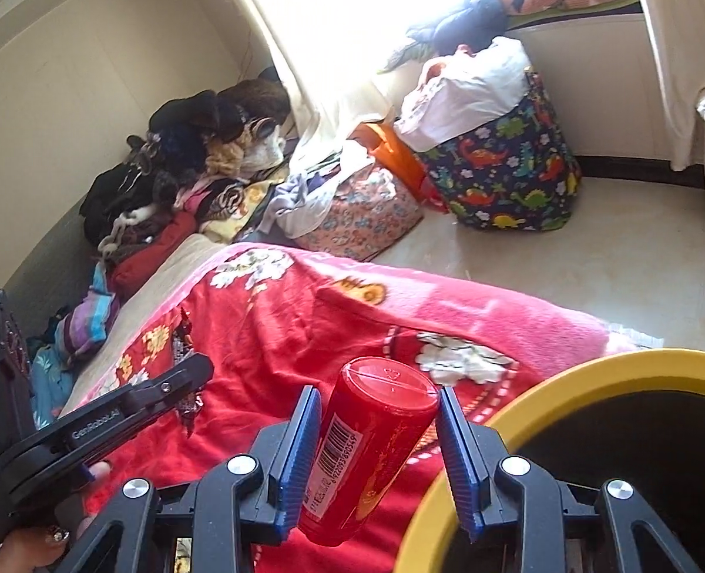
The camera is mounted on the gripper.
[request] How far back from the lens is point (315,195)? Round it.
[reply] 1.4 metres
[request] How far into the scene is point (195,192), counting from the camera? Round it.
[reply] 1.6 metres
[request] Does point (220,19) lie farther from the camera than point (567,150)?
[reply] yep
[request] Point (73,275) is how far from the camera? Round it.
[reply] 1.6 metres
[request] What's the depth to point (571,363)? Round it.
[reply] 0.3 metres
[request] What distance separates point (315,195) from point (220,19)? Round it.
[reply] 2.0 metres
